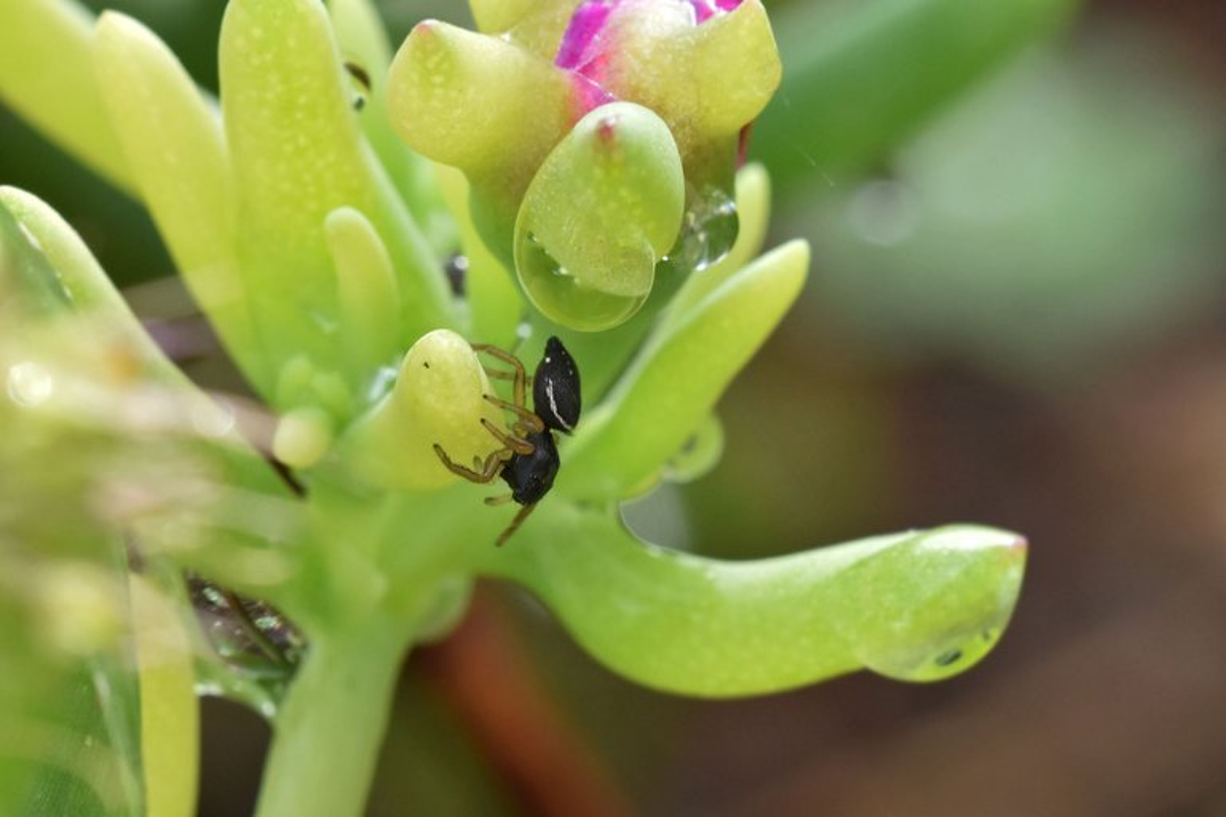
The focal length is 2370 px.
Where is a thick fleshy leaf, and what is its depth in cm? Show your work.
Location: (768, 603)
Opposite edges: (486, 565), (1012, 608)
Span in pixels = sqrt((1012 - 486)**2 + (608 - 565)**2) = 528 px
Actual span ~ 1.5 cm
Distance from the camera = focal length * actual span / span in pixels = 2370 * 1.5 / 528 = 6.7 cm
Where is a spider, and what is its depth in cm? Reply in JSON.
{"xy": [527, 428], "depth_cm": 6.0}
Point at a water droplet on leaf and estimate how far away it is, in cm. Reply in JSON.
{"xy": [570, 291], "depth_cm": 5.8}
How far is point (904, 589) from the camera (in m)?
0.063
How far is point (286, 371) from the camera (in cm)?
6.8
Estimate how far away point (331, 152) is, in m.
0.066
